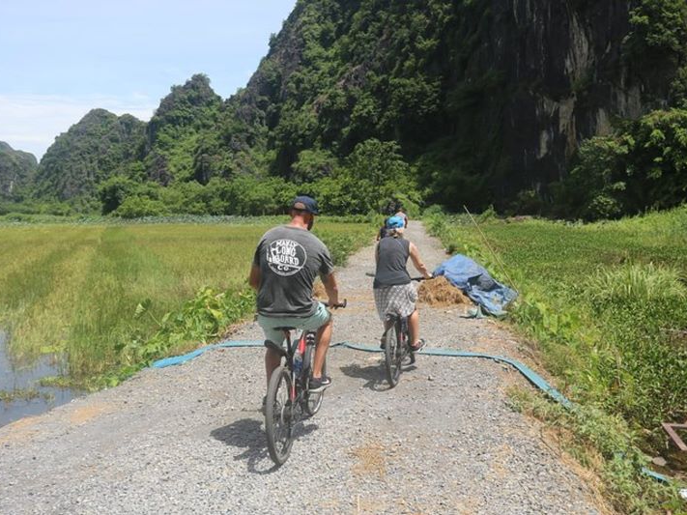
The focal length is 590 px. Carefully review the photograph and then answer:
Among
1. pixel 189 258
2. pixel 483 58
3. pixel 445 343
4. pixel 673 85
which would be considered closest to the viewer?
pixel 445 343

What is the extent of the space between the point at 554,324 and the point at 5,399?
7.20 meters

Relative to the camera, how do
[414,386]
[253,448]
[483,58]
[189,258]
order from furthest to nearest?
1. [483,58]
2. [189,258]
3. [414,386]
4. [253,448]

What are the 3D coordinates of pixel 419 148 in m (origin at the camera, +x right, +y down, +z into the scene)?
(9.16, -13.11, 70.55)

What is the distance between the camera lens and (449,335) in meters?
7.69

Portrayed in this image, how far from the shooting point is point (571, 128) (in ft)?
134

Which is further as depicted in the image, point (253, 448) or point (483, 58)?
point (483, 58)

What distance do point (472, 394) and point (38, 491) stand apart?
11.9 feet

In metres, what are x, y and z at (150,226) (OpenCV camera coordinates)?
(-18.26, -2.92, 55.03)

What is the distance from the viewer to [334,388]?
5851 mm

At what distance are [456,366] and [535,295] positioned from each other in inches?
146

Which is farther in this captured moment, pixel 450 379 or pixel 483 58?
pixel 483 58

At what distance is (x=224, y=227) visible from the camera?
156 feet

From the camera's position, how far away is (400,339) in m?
5.83

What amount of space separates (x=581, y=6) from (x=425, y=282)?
37.6m

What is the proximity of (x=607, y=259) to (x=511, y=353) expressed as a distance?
32.2 feet

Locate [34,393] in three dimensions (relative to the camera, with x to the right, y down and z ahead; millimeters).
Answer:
(-4063, 1790, 7630)

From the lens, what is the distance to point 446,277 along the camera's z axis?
32.9 ft

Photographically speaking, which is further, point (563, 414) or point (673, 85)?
point (673, 85)

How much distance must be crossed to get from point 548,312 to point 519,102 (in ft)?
145

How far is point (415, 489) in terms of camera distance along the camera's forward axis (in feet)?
12.6

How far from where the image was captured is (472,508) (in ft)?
11.9

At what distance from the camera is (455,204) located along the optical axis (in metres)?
54.4
